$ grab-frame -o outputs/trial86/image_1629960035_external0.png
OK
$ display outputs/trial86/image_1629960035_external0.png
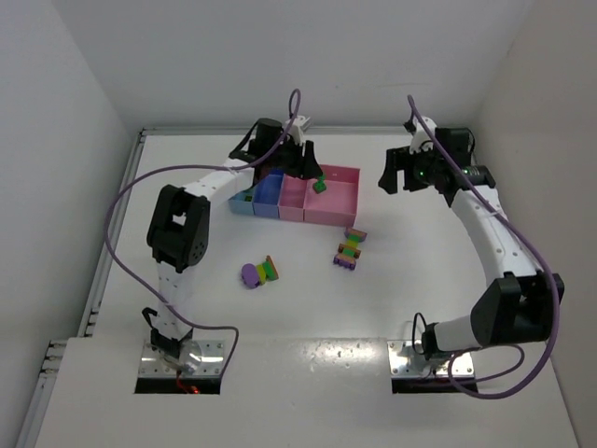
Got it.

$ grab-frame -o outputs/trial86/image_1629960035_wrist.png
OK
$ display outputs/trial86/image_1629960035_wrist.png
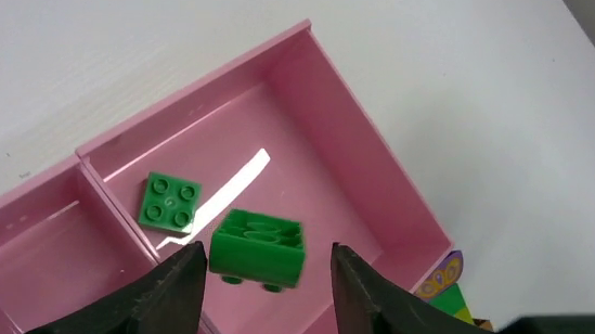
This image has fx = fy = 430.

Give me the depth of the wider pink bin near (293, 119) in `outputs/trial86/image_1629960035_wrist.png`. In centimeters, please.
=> 31.2 centimeters
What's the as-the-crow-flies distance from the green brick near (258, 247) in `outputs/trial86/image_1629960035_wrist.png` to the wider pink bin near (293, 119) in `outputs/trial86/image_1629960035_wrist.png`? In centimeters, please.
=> 18.7 centimeters
